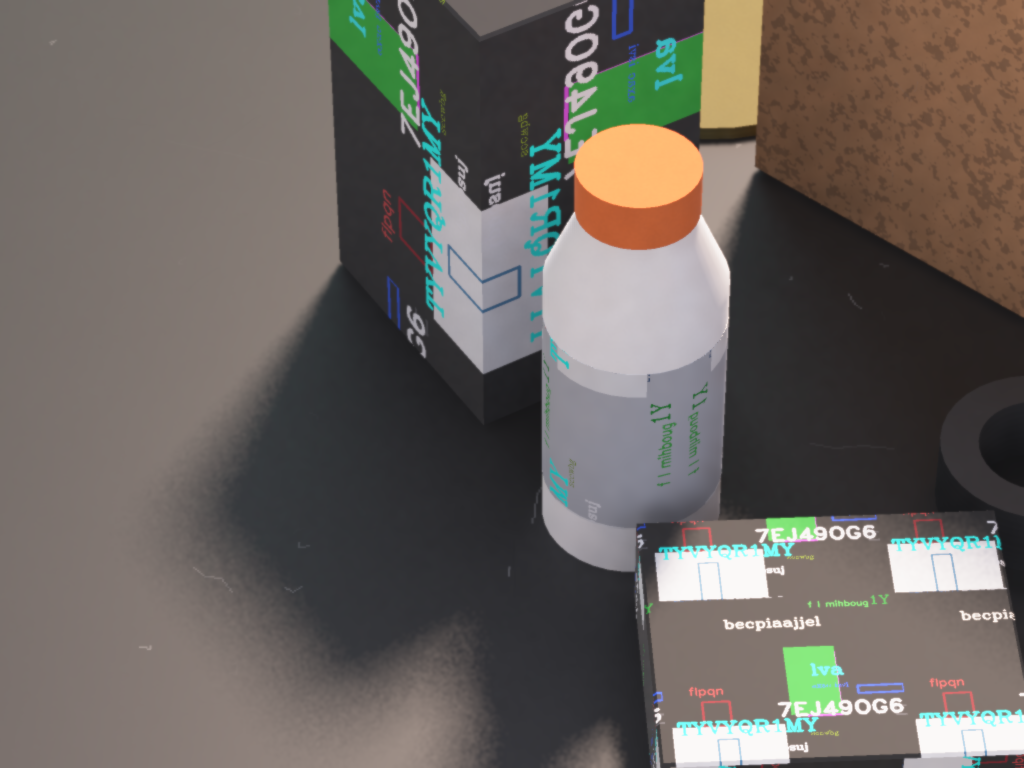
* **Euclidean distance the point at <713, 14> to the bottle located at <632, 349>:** 23.1 cm
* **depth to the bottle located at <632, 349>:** 93.6 cm
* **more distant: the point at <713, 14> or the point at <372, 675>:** the point at <713, 14>
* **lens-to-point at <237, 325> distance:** 105.4 cm
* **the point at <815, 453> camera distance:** 101.8 cm
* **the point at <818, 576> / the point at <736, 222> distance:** 16.2 cm
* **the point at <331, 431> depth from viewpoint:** 102.5 cm
